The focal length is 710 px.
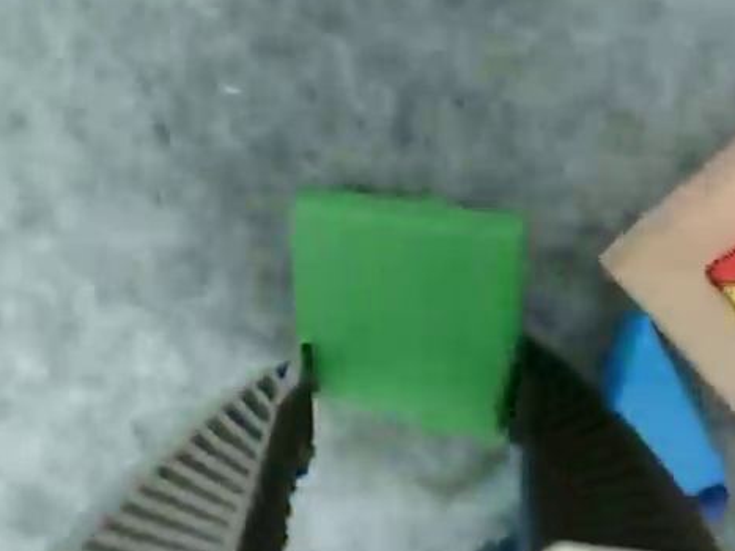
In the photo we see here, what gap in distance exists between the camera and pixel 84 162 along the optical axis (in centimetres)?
11.8

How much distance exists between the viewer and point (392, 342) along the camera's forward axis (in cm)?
11.0

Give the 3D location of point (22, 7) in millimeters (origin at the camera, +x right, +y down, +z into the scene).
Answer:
(-53, -41, 111)

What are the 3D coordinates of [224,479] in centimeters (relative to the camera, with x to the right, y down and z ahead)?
(-1.9, 2.6, 9.4)

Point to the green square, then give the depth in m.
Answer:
(409,293), 0.106 m

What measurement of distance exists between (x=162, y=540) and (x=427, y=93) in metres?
0.07

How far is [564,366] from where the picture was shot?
4.42 inches

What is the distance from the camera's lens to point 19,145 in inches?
4.63

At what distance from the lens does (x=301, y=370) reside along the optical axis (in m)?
0.11

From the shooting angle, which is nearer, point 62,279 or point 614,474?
point 614,474

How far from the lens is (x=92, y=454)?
0.14m

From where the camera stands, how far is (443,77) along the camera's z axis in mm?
110

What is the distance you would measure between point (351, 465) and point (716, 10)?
0.316ft

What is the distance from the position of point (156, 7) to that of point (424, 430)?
8.3 centimetres

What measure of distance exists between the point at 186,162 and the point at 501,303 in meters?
0.06

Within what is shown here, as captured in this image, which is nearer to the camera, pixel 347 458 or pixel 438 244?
pixel 438 244

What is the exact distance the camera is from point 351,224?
10.4 cm

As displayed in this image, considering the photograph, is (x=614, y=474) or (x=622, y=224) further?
(x=622, y=224)
